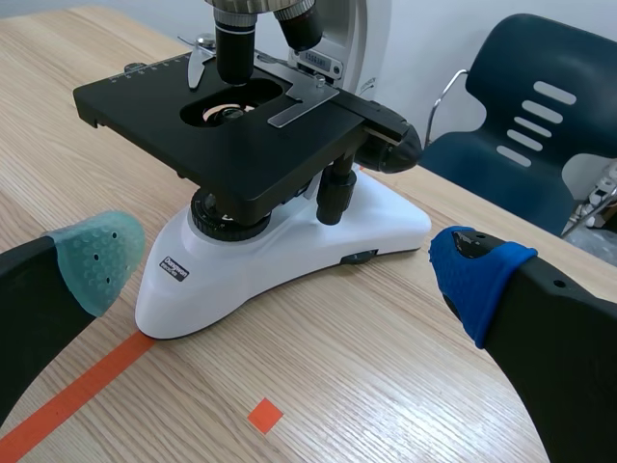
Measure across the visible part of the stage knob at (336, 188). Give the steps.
True span ≈ 2.6 cm
Opposite edges: (319, 184), (352, 192)
Span in the image = sqrt((352 - 319)^2 + (192 - 184)^2) = 34 px
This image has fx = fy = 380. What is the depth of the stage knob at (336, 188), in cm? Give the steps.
Distance from the camera = focal length * true span / span in the image = 380 * 2.6 / 34 = 29.1 cm
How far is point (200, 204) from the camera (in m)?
0.299
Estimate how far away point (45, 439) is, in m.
0.248
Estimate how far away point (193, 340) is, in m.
0.311
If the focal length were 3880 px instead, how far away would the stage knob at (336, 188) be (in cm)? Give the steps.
Distance from the camera = focal length * true span / span in the image = 3880 * 2.6 / 34 = 296.7 cm
